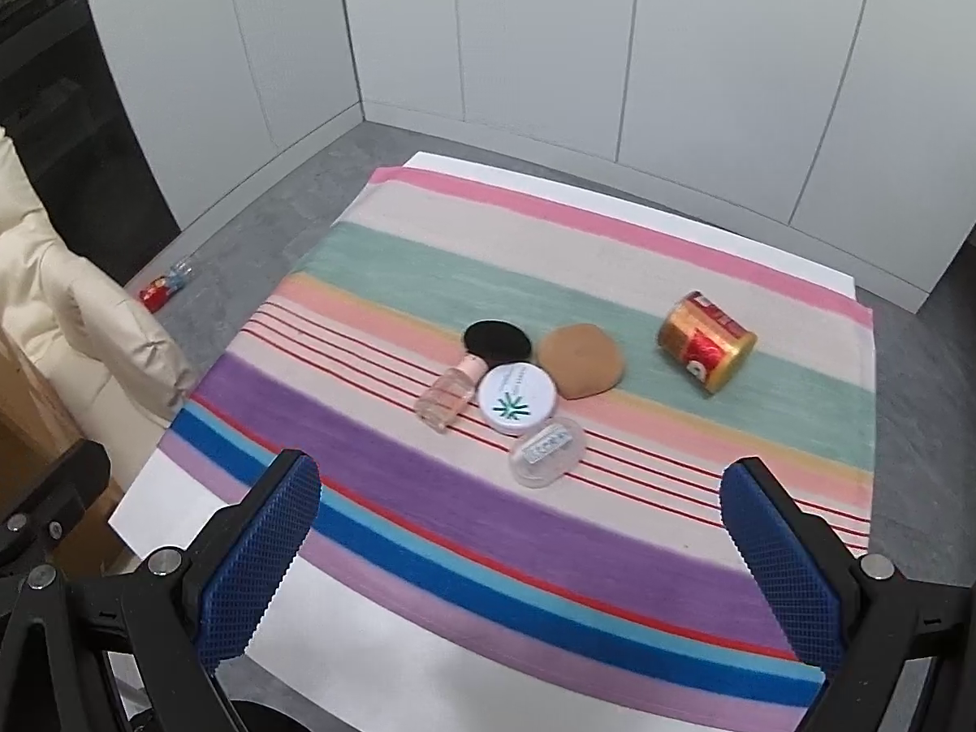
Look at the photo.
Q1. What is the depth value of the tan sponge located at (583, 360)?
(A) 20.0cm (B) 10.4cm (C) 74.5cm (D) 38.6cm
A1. D

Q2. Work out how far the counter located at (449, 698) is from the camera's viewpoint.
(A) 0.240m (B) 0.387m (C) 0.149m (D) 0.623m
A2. A

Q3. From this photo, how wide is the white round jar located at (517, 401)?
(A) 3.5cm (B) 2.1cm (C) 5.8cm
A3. C

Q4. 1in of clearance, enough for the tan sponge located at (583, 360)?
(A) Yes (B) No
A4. B

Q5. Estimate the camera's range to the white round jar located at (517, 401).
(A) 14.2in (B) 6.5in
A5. A

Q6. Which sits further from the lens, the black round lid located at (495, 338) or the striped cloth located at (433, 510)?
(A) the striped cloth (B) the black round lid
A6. B

